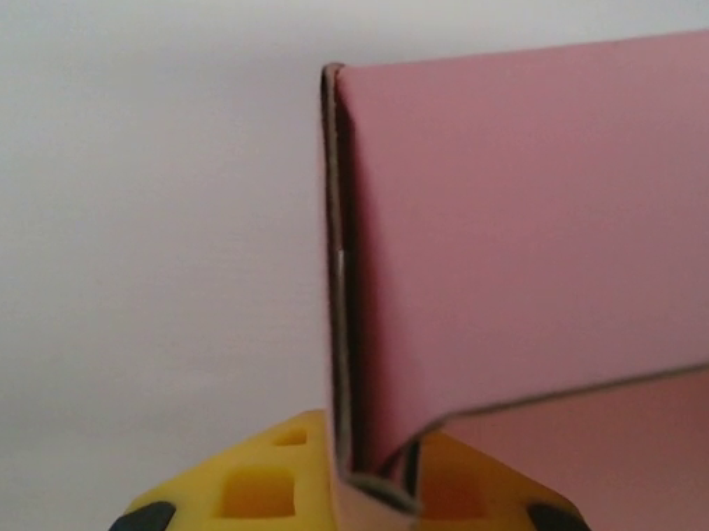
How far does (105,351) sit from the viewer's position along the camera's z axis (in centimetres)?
20.1

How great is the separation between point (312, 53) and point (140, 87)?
0.274 ft

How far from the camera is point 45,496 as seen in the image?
18.3cm

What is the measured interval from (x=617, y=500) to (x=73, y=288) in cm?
19.9

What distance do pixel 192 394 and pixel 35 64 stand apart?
0.521ft

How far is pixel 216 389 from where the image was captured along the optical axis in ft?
0.676

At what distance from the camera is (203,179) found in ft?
0.762

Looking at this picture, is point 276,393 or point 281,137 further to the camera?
point 281,137

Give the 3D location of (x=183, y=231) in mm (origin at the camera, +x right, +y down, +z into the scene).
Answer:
(-70, -14, 223)

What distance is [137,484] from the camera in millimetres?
190

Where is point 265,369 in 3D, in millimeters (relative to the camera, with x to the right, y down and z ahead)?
(-34, 40, 212)

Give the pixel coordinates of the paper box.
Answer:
[565,229]

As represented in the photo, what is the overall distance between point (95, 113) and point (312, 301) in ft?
0.404

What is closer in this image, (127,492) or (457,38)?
(127,492)

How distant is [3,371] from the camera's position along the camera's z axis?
7.54 inches

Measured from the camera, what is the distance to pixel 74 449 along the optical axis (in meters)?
0.189

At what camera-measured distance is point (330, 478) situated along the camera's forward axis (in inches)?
2.82

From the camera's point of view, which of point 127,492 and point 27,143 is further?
point 27,143
